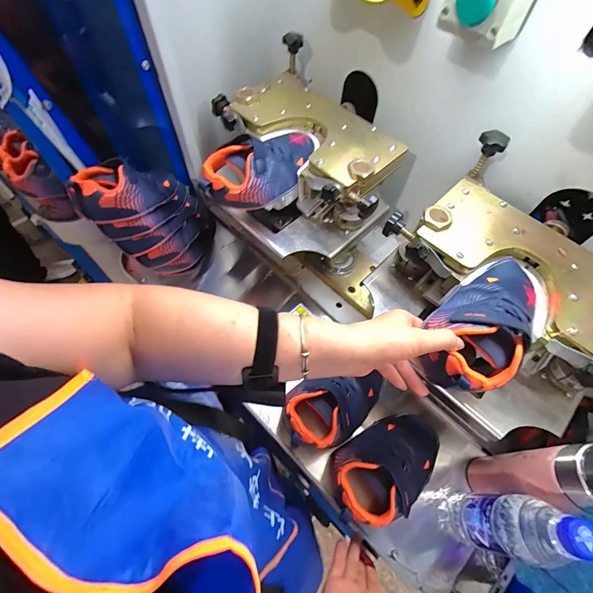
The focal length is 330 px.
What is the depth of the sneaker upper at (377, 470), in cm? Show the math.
Endpoints: (385, 417), (384, 526)
Actual span ≈ 15.8 cm
Span in the image = √((385 − 384)² + (526 − 417)²) = 109 px
Depth = focal length × actual span / span in the image = 330 × 15.8 / 109 = 47.8 cm
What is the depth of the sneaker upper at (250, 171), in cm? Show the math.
Endpoints: (202, 165), (304, 164)
Actual span ≈ 15.4 cm
Span in the image = √((304 − 202)² + (165 − 164)²) = 102 px
Depth = focal length × actual span / span in the image = 330 × 15.4 / 102 = 49.8 cm
